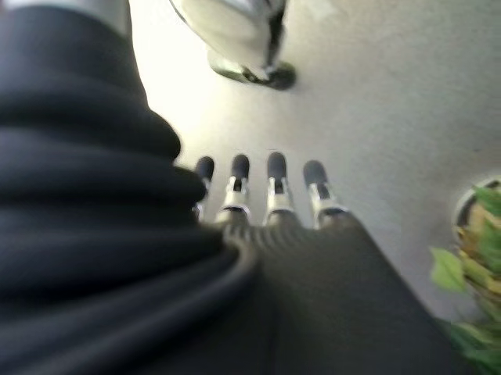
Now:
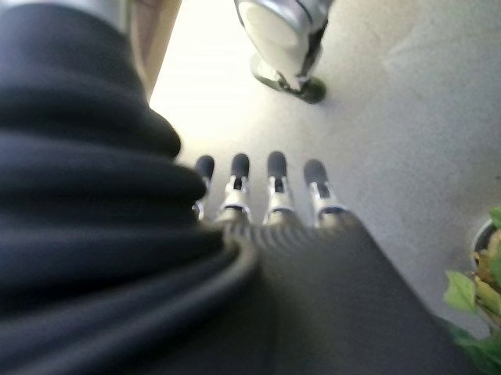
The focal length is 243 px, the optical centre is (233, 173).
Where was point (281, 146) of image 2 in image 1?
[256, 140]
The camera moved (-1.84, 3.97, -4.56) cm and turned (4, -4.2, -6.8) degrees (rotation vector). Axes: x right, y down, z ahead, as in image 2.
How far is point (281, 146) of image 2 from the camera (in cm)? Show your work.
In image 1: (256, 140)
Lens distortion: small
Without the rotation = (256, 140) rotated by (-4, 4.2, 6.8) degrees = (277, 161)
Shift in y = 161 - 146 = 15 px
Pixels from centre = 161 - 173 = -12 px
Depth = (focal length · move down - pixels from centre · move ahead) / shift = (243 · 3.97 - (-12) · (-4.56)) / 15 = (964.71 - 54.72) / 15 = 909.99 / 15 = 60.7 cm
